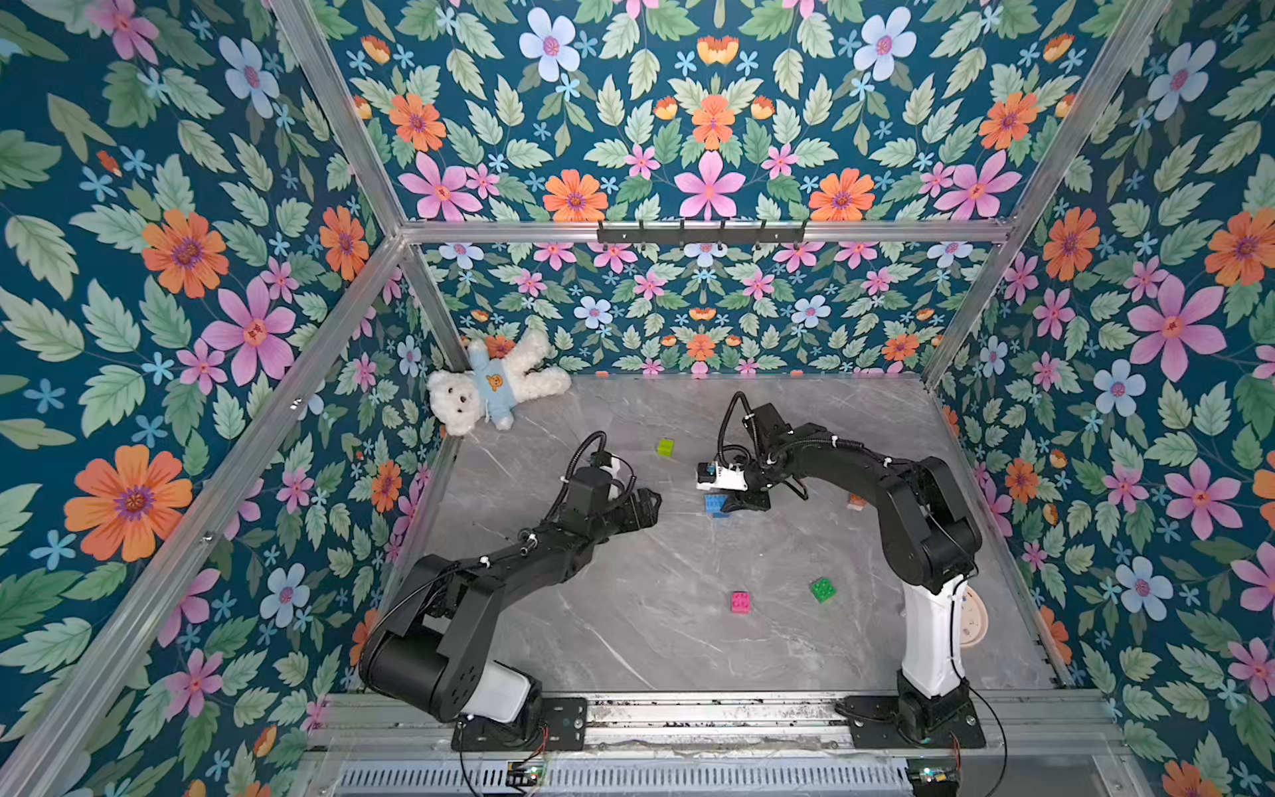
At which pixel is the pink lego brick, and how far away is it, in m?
(740, 600), 0.859 m
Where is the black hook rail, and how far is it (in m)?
(610, 232), 0.930 m
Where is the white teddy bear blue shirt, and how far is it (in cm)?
(492, 386), 109.7 cm
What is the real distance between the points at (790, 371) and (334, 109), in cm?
103.4
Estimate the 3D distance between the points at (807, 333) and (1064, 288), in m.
0.483
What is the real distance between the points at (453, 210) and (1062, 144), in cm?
108.2
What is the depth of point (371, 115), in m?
0.801
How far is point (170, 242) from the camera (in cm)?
54.7
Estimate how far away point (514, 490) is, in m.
1.024
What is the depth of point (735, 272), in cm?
104.4
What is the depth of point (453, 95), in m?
0.777
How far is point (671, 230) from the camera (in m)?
0.934
